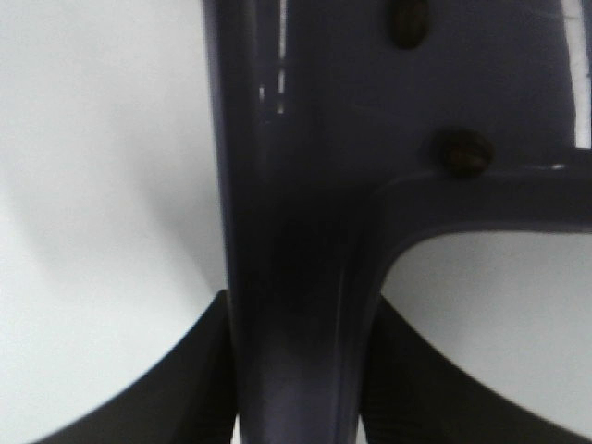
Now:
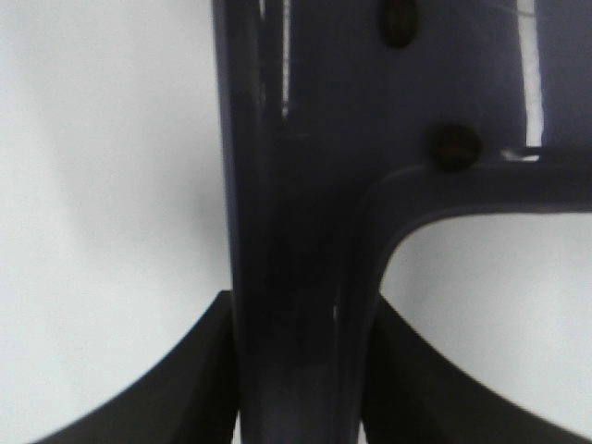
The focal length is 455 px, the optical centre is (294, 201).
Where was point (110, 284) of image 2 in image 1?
[138, 301]
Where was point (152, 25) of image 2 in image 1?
out of view
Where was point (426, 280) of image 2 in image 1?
[557, 278]
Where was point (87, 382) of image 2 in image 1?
hidden
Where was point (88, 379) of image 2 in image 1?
hidden
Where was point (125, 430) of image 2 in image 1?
on the gripper
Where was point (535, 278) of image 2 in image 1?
out of view
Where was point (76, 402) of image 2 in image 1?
hidden
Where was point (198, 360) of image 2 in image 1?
on the gripper
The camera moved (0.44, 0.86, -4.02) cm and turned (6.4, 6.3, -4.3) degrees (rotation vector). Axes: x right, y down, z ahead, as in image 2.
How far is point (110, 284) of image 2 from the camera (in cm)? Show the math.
Same point in image 1: (138, 301)
Lens distortion: small
With the camera's turn undone = (138, 301) rotated by (-6.4, -6.3, 4.3) degrees = (64, 347)
Shift in y = 347 - 284 = 63 px
Pixels from centre = 347 - 201 = 146 px
Depth = (focal length * move down - pixels from centre * move ahead) / shift = (455 * 0.86 - 146 * (-4.02)) / 63 = (391.3 - (-586.92)) / 63 = 978.22 / 63 = 15.5 cm
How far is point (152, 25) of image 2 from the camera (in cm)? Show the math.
Same point in image 1: out of view, so can't triangulate
Depth by eye: about 12.4 cm
